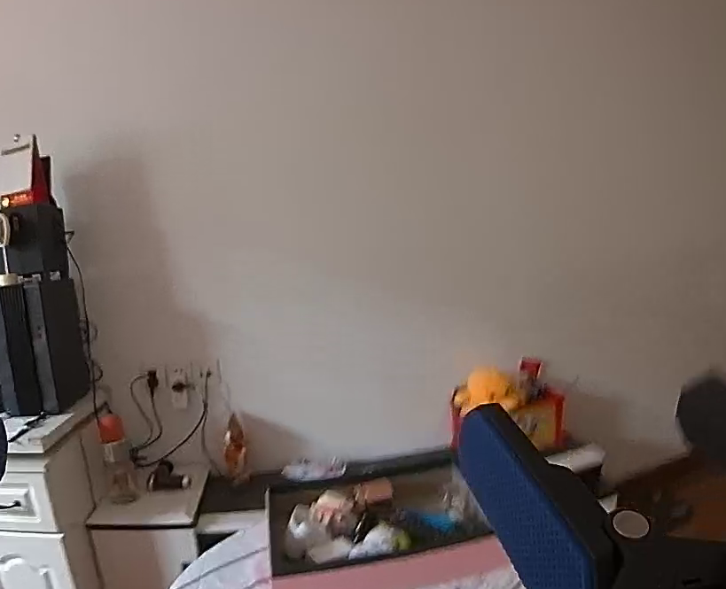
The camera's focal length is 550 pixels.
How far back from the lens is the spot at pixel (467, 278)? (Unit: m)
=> Estimated at 1.75 meters.
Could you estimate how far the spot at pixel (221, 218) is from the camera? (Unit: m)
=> 1.61 meters, roughly.
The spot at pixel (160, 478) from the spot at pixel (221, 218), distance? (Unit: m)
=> That's roughly 0.81 meters.
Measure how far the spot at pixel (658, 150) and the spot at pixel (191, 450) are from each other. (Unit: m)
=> About 2.02 meters, straight-line.
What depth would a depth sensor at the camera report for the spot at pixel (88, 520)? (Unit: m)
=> It's roughly 1.23 meters from the lens.
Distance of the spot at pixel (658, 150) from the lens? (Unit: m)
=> The camera is 1.89 meters from the spot at pixel (658, 150).
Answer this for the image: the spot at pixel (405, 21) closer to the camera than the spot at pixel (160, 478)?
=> No
